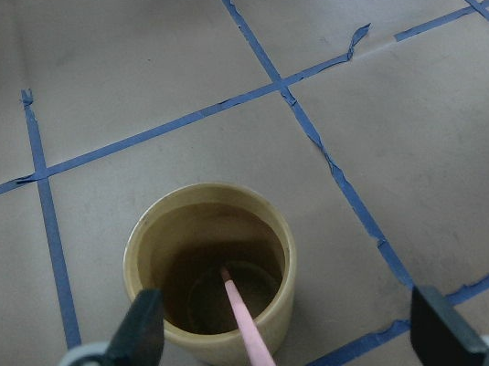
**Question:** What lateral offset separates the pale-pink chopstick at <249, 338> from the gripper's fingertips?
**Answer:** 13 mm to the left

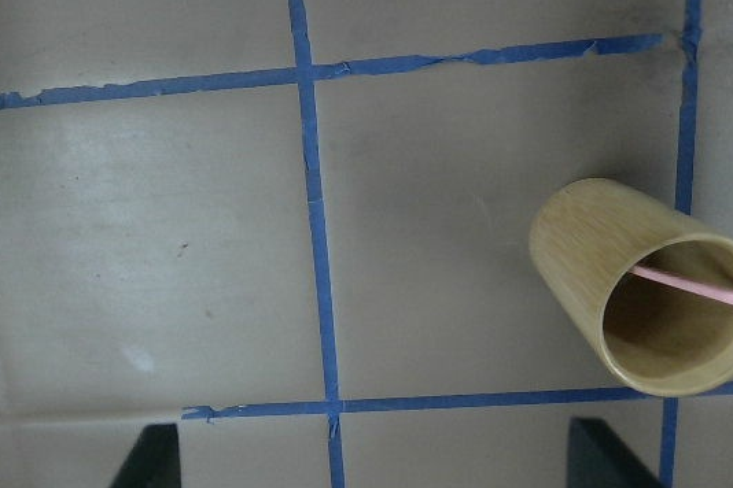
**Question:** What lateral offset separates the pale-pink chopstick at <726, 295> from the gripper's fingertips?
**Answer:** 182 mm to the right

